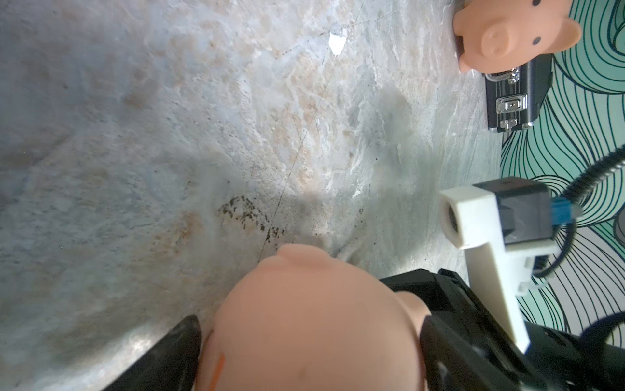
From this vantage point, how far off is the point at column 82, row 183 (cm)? about 8.9 cm
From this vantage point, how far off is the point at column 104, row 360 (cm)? about 9.7 cm
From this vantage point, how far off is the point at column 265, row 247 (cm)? about 14.4 cm
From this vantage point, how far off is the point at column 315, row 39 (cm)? about 15.7 cm
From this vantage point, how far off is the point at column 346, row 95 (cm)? about 18.1 cm
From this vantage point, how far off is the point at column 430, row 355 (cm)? about 8.6 cm
